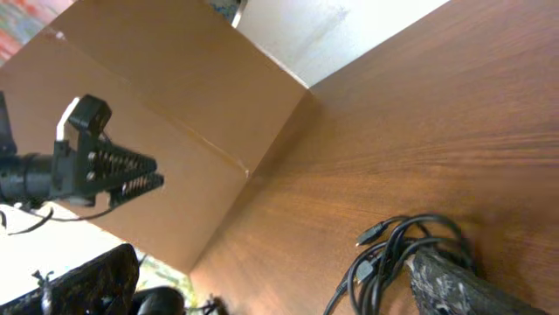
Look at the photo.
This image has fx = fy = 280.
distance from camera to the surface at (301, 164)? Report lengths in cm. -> 68.2 centimetres
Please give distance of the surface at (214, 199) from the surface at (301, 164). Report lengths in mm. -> 442 millimetres
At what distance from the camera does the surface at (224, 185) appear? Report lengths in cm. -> 101.3 centimetres
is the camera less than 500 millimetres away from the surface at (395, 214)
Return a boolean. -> true
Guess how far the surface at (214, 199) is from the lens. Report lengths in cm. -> 99.9 centimetres
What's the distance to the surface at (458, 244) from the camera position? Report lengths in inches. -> 9.6 inches
